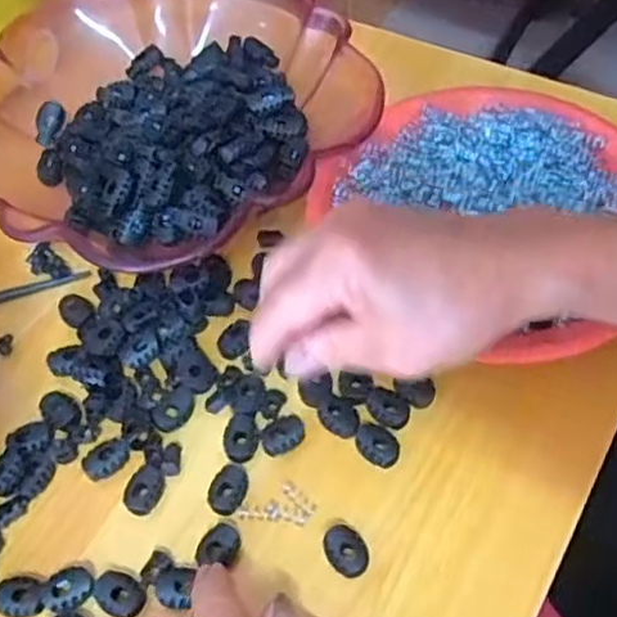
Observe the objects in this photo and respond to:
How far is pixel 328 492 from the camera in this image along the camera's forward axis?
1.195 feet

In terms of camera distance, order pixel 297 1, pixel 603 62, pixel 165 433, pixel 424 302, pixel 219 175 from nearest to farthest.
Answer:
pixel 424 302 < pixel 165 433 < pixel 219 175 < pixel 297 1 < pixel 603 62

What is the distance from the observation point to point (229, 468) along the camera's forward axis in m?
0.366

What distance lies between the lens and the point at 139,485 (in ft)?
1.202

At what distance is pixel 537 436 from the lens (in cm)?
37.3

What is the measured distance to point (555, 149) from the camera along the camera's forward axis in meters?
0.443

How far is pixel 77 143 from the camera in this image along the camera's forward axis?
481 mm

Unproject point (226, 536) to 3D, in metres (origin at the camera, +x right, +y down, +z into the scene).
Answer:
(-0.037, 0.102, 0.348)

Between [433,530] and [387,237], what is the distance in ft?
0.481

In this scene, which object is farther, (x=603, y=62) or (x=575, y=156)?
(x=603, y=62)

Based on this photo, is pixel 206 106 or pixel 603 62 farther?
pixel 603 62

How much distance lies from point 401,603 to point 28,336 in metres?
0.241

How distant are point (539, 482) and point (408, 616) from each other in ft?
0.289

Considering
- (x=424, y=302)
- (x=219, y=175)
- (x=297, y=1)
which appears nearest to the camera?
(x=424, y=302)

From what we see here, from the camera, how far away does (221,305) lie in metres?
0.422

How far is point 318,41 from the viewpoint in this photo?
0.533 m

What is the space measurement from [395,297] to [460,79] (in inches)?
12.67

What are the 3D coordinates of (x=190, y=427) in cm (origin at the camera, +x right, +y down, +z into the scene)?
(-5.8, 5.9, 38.4)

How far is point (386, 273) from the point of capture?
0.283 metres

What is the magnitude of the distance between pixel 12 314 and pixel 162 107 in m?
0.156

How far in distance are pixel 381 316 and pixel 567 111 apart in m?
0.253

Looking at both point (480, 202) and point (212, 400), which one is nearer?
point (212, 400)

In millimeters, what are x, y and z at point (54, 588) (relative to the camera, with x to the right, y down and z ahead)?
(-111, 122, 340)
